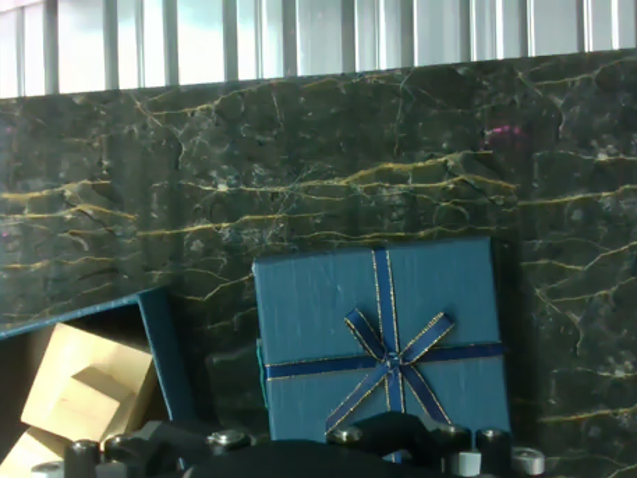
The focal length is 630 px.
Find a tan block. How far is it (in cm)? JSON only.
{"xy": [80, 350], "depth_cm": 35.8}
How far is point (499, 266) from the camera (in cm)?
42.3
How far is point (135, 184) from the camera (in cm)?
41.9
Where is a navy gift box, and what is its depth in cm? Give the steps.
Pixel: (381, 329)
Opposite edges: (261, 354), (497, 333)
Apparent span = sqrt((497 - 261)**2 + (354 - 333)**2) = 237 px
True span ~ 14.7 cm
Depth = focal length * true span / apparent span = 630 * 14.7 / 237 = 39.1 cm
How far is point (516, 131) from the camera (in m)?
0.424
